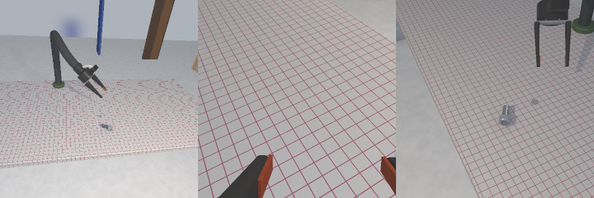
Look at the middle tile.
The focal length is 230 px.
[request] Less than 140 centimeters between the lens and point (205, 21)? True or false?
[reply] True
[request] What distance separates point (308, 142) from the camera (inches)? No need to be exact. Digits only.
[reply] 12
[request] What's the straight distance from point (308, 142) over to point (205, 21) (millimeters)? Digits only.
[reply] 435
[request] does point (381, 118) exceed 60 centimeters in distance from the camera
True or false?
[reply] False
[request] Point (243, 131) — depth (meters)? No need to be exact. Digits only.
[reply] 0.33
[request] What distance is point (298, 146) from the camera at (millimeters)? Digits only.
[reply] 303
